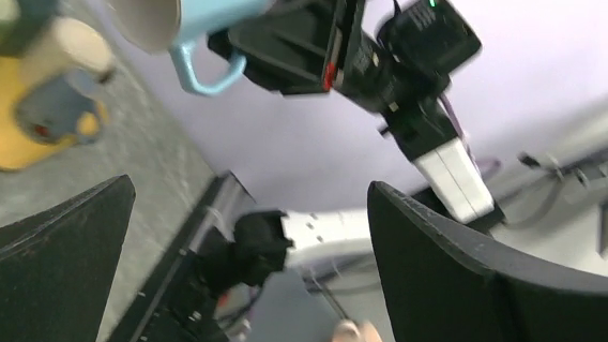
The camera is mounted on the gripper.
### Sharing only one half of the picture, left or right, which half would mostly show the white cup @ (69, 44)?
(1) left
(2) right
(1) left

### If the gripper slid straight sideways into the blue-grey mug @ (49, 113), which side of the blue-grey mug, as the camera sees it, would take the hit, right or left?
(1) right
(2) left
(1) right

### Does the left half of the photo contain less or more of the blue-grey mug than the right half?
(1) more
(2) less
(1) more

